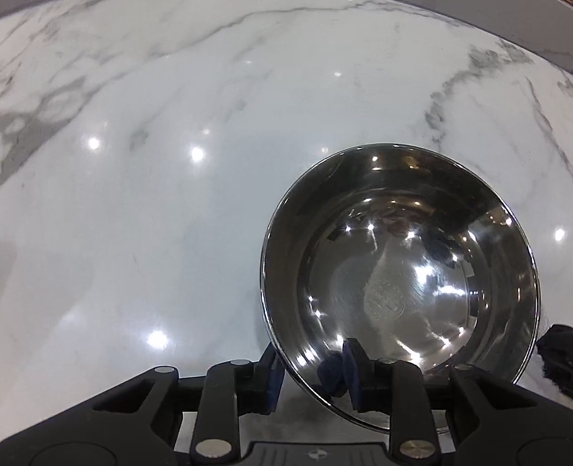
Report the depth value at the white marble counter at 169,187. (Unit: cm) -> It's 22 cm away.
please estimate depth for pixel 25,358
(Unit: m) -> Approximately 0.17 m.
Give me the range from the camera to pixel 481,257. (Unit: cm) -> It's roughly 16 cm from the lens.
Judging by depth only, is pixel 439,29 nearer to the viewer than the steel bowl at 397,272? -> No
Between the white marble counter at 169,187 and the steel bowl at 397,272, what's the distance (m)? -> The distance is about 0.15 m.
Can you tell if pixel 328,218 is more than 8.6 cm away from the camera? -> Yes
